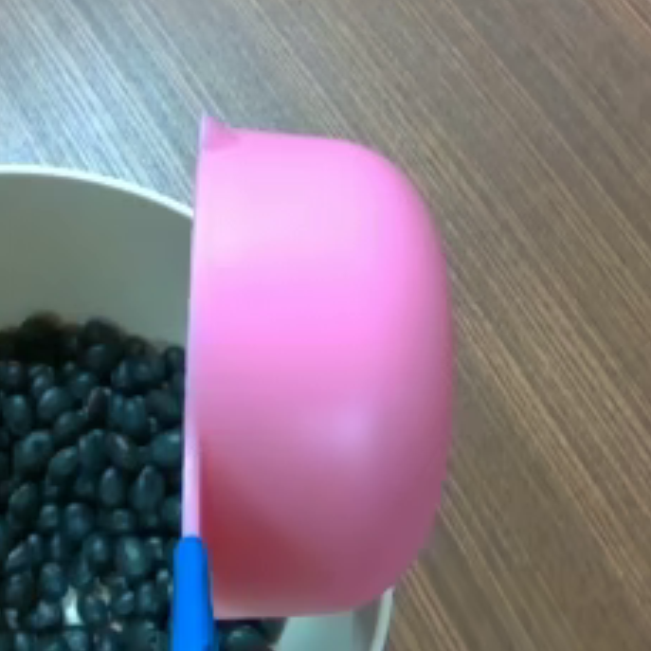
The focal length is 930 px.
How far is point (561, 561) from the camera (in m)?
0.29
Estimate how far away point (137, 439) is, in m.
0.24
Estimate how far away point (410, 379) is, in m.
0.12
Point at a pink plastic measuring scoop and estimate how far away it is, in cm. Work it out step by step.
Location: (316, 302)
Opposite edges: (188, 367), (449, 372)
Apparent size = sqrt((449 - 188)**2 + (372 - 367)**2) = 261 px
Physical size ~ 3.6 cm
Depth = focal length * physical size / apparent size = 930 * 3.6 / 261 = 12.8 cm
